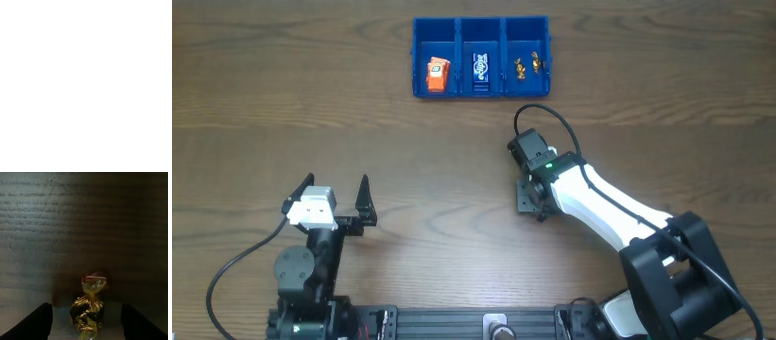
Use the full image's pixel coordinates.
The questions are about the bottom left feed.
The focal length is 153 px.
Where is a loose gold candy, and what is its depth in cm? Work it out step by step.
Pixel: (88, 312)
Opposite edges: (73, 303), (104, 309)
Apparent size = sqrt((104 - 73)^2 + (309 - 303)^2) = 32 px
Real size: about 2.0 cm
Distance = focal length * real size / apparent size = 153 * 2.0 / 32 = 9.6 cm
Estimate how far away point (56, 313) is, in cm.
10.2
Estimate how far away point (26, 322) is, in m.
0.07
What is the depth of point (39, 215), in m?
0.08
